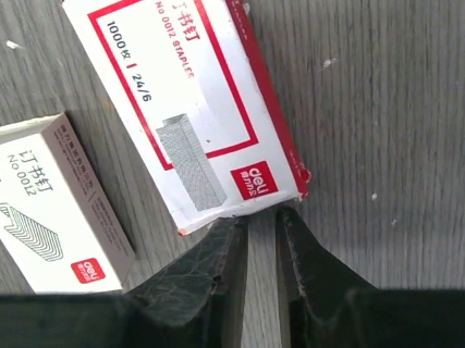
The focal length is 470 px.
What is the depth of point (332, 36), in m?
0.12
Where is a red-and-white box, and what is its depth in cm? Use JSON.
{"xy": [160, 22], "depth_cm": 10.7}
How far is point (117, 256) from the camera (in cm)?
14.7
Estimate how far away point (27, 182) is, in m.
0.13
